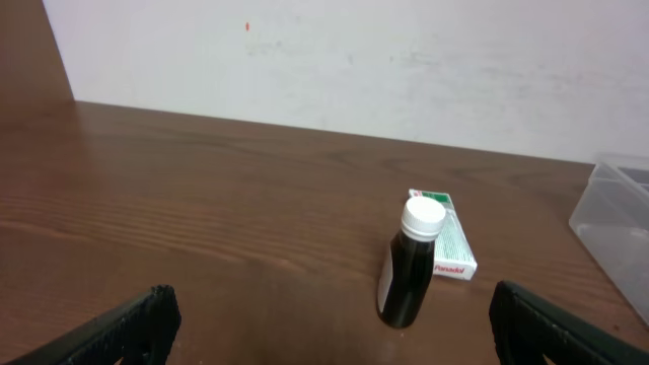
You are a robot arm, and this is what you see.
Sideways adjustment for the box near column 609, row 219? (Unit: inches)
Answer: Right 12.5 inches.
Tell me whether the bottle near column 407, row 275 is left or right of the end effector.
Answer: Right.
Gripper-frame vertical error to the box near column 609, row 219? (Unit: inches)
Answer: Down 4.9 inches.
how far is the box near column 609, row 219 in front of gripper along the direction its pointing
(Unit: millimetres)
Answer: ~241 millimetres.
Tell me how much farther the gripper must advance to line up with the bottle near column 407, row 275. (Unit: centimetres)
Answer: ~12.3 centimetres.
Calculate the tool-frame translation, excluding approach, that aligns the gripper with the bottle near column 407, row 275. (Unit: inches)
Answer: Right 2.4 inches / down 4.0 inches.
